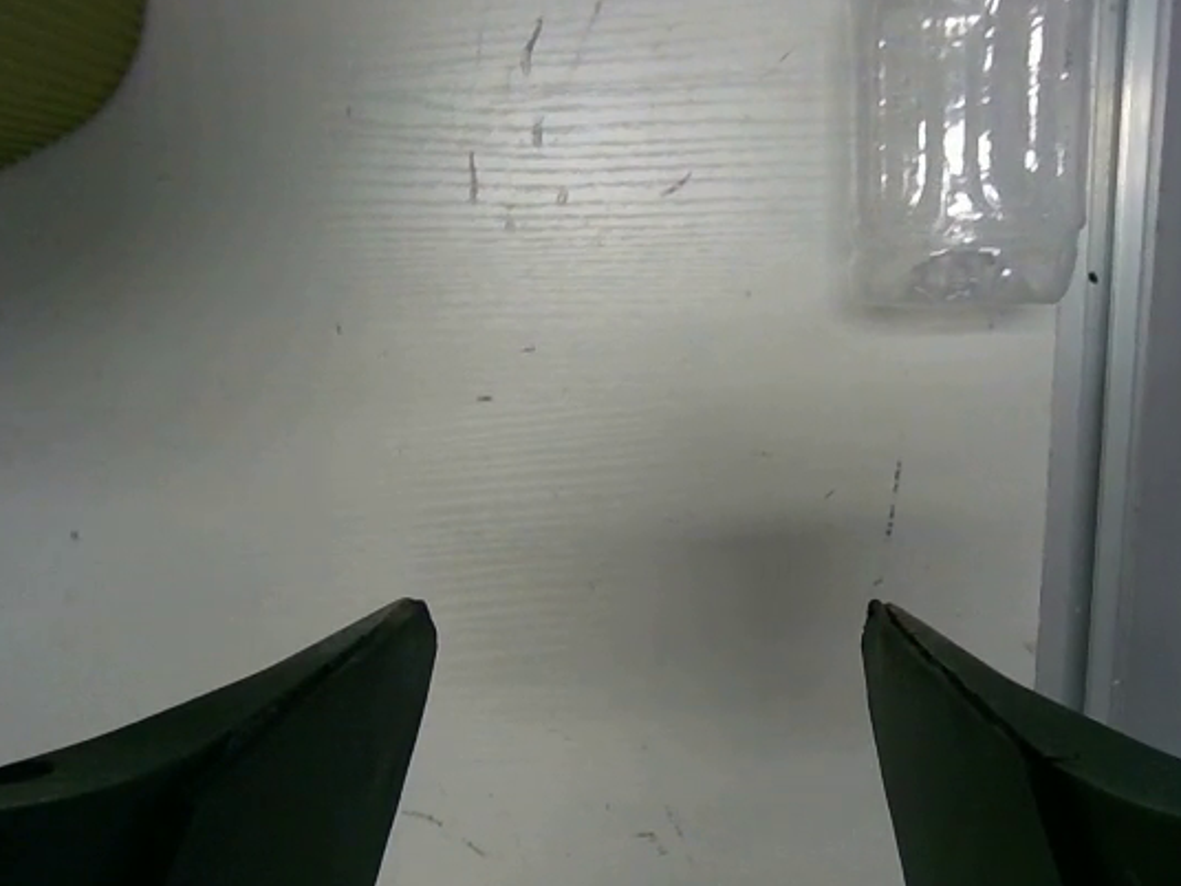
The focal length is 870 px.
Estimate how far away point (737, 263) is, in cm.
27.6
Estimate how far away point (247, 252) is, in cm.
27.1
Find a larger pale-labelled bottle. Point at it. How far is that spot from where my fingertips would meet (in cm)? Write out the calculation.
Where the fingertips would meet: pixel (647, 620), depth ~ 14.9 cm
Larger pale-labelled bottle: pixel (970, 69), depth ~ 25.7 cm
Ahead = object depth - fingertip depth = 25.7 - 14.9 = 10.8 cm
Right of the fingertips ~ 9.3 cm
Down from the fingertips ~ -15.3 cm
Total distance = sqrt(ahead**2 + right**2 + down**2) = sqrt(10.8**2 + 9.3**2 + (-15.3)**2) = 20.9 cm
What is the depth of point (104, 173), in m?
0.264
